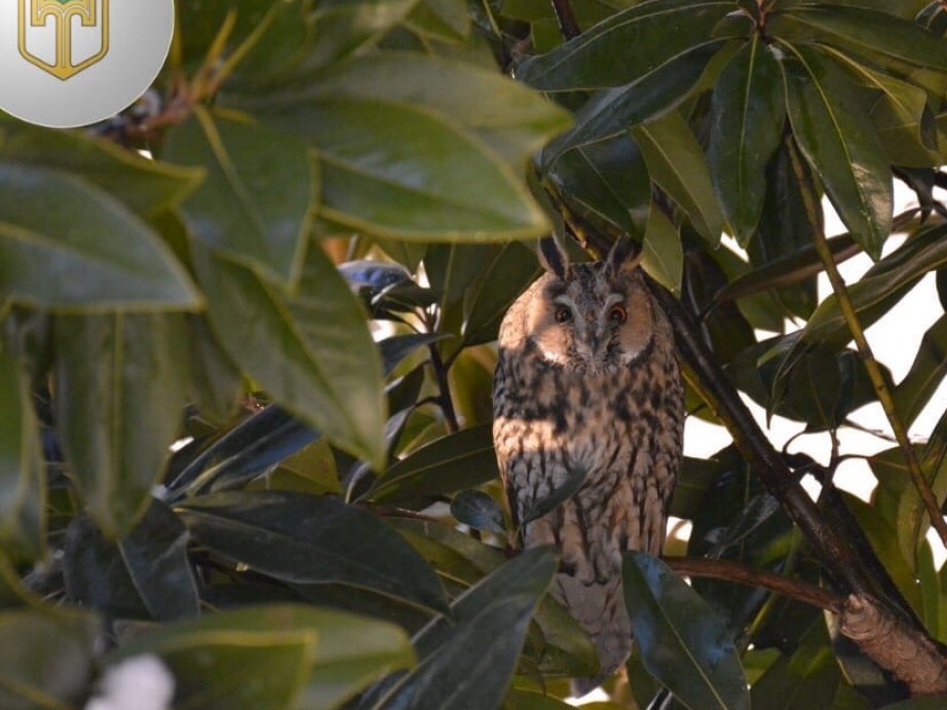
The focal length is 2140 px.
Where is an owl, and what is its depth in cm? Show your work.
Position in the image: (590, 431)
Endpoints: (581, 264), (597, 682)
Apparent span = sqrt((597 - 581)^2 + (682 - 264)^2) = 418 px
Actual span: about 33.5 cm
Distance from the camera = focal length * actual span / apparent span = 2140 * 33.5 / 418 = 171.5 cm
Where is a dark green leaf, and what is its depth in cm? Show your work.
Position in the image: (430, 95)
Endpoints: (233, 97), (566, 124)
Apparent span = sqrt((566 - 233)^2 + (124 - 97)^2) = 334 px
Actual span: about 14.6 cm
Distance from the camera = focal length * actual span / apparent span = 2140 * 14.6 / 334 = 93.5 cm
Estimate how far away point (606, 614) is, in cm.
175.7
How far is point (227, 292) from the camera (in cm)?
93.2
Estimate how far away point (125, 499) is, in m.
0.94
